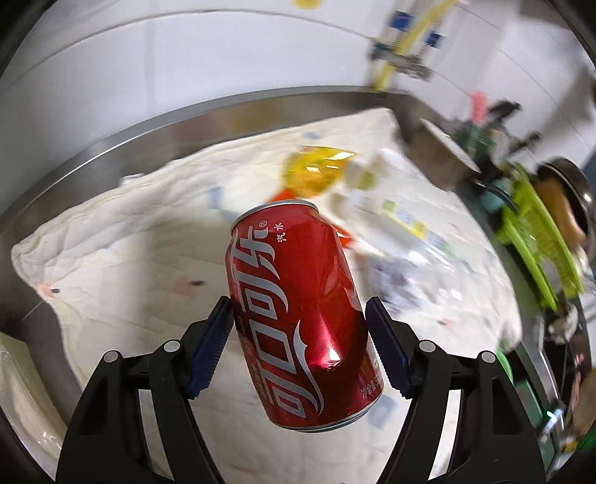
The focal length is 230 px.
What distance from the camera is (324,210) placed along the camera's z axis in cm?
31.1

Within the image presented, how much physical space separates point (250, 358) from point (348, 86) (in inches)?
17.13

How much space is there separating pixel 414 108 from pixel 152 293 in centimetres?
72.2

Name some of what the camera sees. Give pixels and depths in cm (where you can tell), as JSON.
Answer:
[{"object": "dented red cola can", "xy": [298, 298], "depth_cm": 8.9}, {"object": "yellow wrapper", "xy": [316, 168], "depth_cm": 28.9}, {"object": "orange wrapper", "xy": [344, 236]}, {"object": "steel pot", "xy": [436, 145], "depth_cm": 39.7}, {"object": "white cloth", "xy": [130, 261], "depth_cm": 19.3}]

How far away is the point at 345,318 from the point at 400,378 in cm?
3.6

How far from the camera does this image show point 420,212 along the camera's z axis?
37.9cm

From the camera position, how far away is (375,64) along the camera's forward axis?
0.343 meters

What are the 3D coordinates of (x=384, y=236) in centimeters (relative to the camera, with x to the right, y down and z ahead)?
(12.2, -0.5, 31.8)

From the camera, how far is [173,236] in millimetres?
228

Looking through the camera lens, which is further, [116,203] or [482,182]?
[482,182]

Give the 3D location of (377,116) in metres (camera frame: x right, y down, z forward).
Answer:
(0.179, -0.286, 0.455)

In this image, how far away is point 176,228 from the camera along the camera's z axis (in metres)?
0.234

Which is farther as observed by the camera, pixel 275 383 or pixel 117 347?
pixel 117 347

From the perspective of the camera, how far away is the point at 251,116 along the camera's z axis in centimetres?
24.2

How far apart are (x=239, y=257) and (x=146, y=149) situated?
166 mm

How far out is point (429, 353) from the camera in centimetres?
6.5

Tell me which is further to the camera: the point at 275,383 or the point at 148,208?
the point at 148,208

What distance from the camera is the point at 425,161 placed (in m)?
0.437
